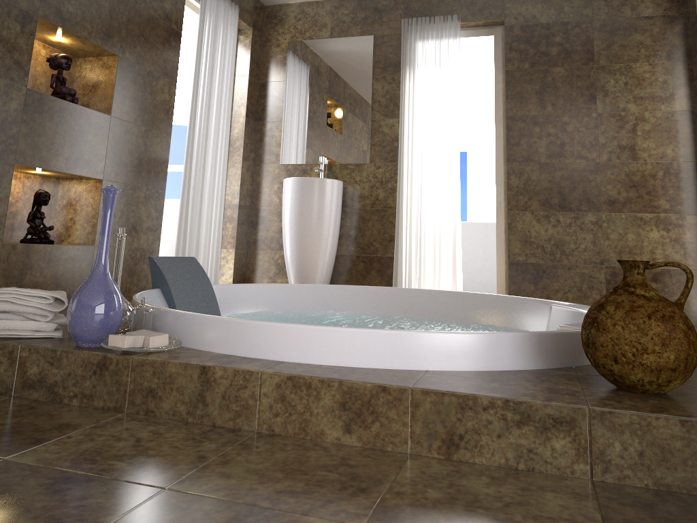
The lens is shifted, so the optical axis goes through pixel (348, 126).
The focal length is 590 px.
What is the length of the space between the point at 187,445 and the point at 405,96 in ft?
12.1

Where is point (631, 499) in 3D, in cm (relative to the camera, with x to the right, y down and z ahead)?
(47, 62, 98)

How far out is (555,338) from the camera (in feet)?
4.85

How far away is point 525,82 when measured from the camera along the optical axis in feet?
14.6

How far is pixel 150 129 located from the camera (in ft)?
11.9

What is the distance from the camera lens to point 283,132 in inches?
194

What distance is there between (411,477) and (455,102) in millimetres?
3642

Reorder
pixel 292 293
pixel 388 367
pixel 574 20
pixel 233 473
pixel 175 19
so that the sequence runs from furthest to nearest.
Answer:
pixel 574 20
pixel 175 19
pixel 292 293
pixel 388 367
pixel 233 473

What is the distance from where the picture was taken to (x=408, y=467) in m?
1.09

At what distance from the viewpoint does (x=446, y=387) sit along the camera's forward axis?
3.95 feet

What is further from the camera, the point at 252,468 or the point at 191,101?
the point at 191,101

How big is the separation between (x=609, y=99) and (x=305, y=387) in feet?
12.0

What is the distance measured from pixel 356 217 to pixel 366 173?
14.0 inches

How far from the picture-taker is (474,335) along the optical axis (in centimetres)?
140

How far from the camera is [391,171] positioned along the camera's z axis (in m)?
4.60

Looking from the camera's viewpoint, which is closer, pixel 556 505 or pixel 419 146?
pixel 556 505

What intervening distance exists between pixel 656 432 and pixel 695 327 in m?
3.24

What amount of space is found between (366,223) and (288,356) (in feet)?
10.4

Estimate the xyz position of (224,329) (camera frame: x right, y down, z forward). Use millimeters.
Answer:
(-313, 512, 1484)

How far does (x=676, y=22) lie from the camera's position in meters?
4.21

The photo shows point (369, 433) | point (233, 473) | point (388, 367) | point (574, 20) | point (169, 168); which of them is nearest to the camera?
point (233, 473)

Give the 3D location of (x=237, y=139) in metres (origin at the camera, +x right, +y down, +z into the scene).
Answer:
(-0.91, 0.11, 4.83)

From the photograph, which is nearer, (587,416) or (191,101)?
(587,416)
